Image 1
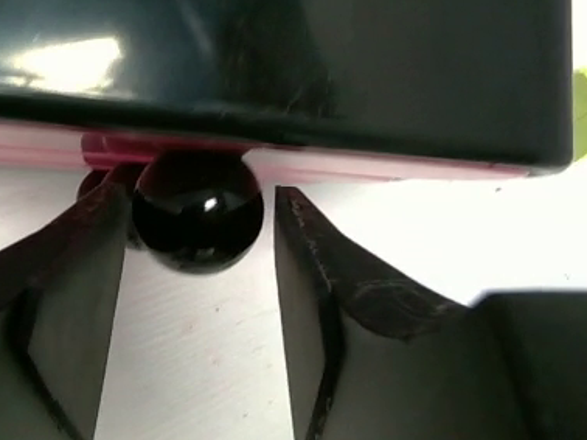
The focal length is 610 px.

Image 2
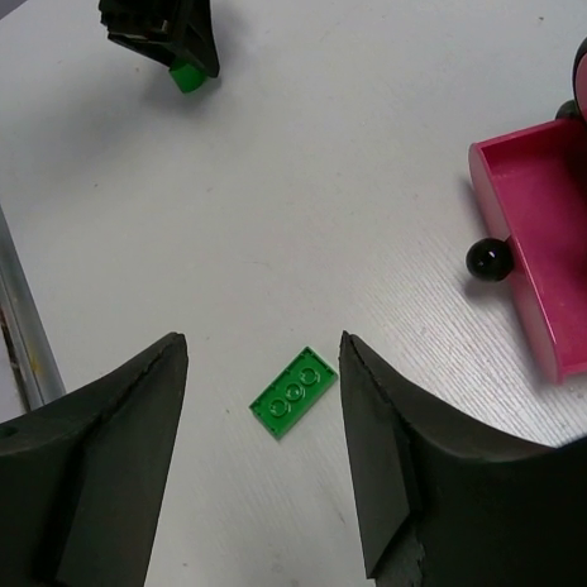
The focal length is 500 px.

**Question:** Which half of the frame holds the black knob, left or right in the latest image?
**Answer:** right

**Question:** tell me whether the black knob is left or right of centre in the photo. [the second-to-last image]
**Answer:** left

